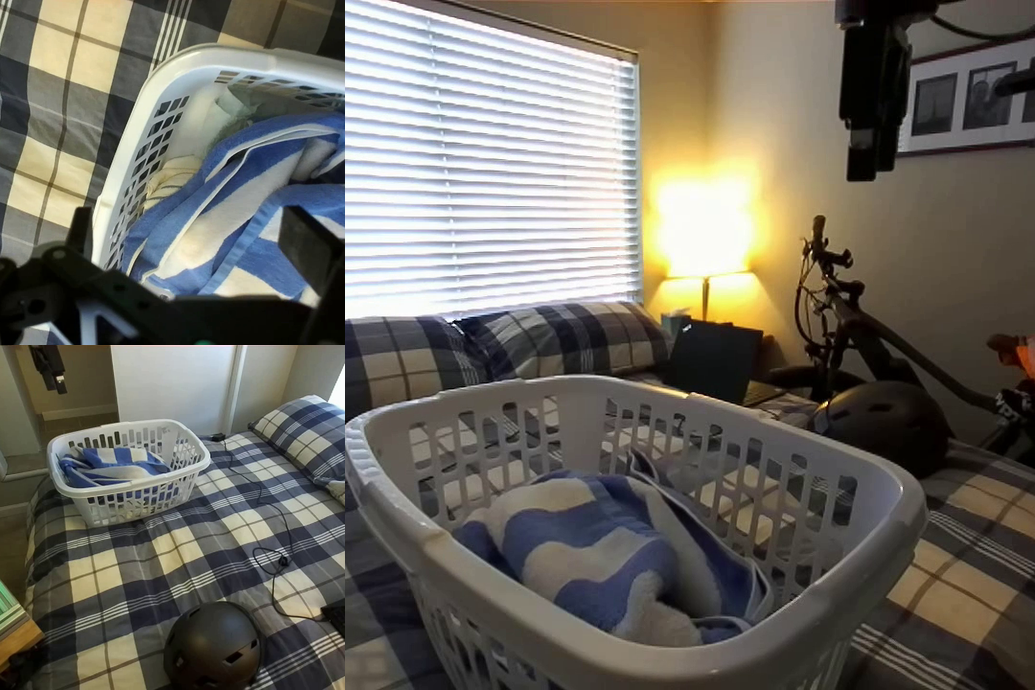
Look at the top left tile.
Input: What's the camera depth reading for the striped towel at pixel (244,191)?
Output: ~53.6 cm
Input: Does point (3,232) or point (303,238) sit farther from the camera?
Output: point (3,232)
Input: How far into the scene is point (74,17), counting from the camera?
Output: ~59.6 cm
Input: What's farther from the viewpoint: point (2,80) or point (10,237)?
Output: point (10,237)
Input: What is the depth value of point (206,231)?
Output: ~55.6 cm
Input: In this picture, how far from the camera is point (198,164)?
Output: ~67.4 cm
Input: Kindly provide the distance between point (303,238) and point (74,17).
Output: ~58.0 cm
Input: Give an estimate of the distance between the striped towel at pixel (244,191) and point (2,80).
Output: ~48.4 cm
